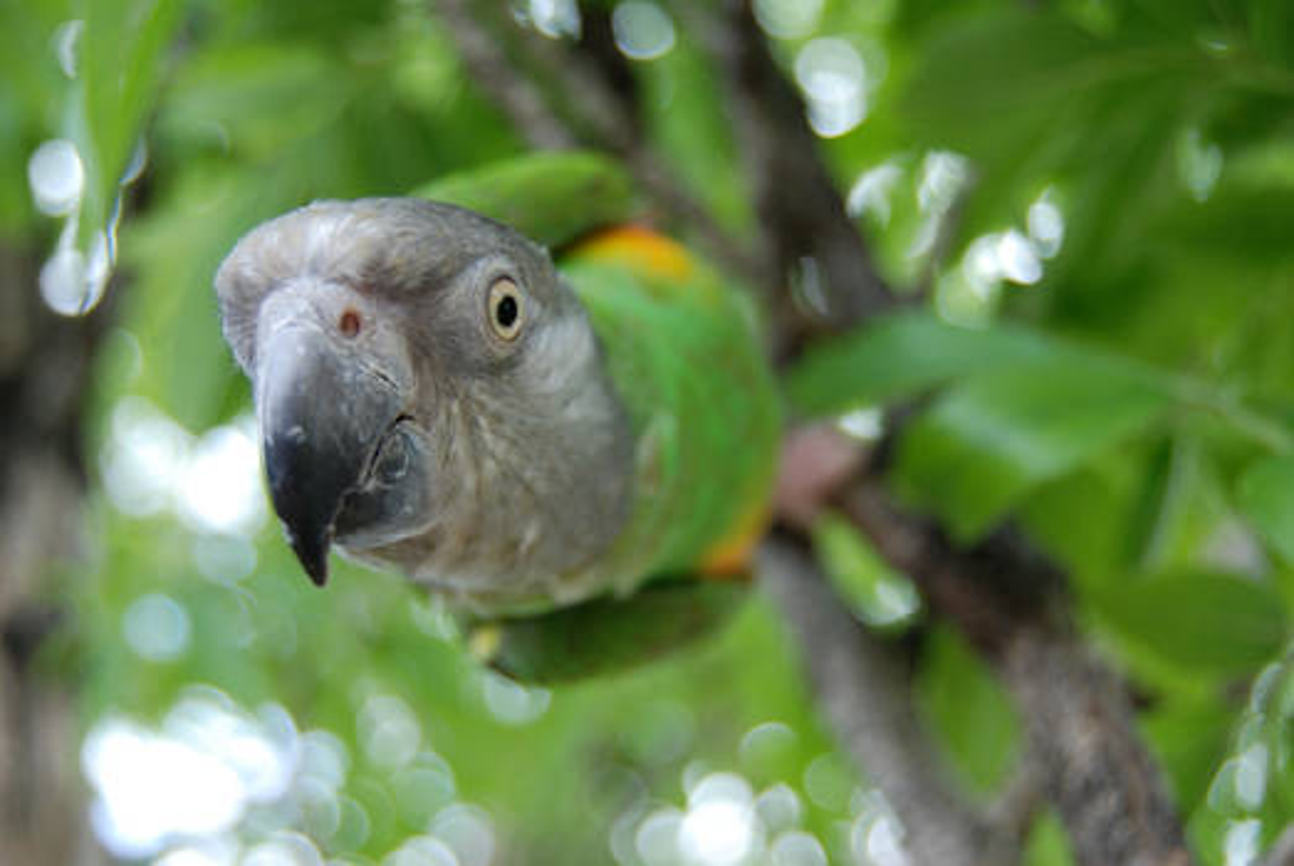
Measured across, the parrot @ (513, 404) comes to 69mm.
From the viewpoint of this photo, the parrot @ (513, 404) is 188mm away.
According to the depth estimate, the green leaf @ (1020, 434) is 241mm from the camera.
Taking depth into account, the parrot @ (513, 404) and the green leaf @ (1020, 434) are 87mm apart.
